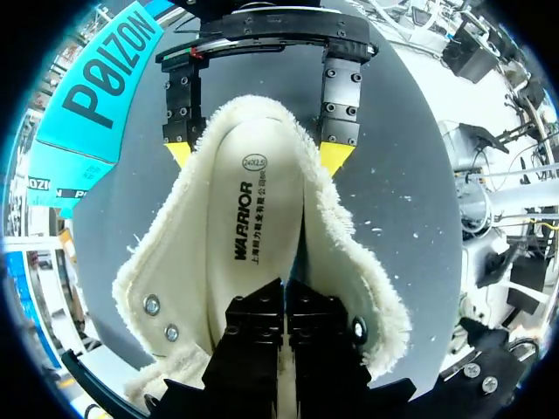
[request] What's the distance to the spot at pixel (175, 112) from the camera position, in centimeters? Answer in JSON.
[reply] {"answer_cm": 8.4}
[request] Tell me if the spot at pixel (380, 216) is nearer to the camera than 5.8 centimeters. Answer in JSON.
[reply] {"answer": false}
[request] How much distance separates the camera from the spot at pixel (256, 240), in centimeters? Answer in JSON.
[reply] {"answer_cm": 11.0}
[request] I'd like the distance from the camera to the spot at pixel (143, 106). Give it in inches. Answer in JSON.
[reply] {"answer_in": 6.4}
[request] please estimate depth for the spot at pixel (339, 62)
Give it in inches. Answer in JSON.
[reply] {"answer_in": 2.7}
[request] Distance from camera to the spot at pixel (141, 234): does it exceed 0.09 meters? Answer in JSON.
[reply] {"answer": true}
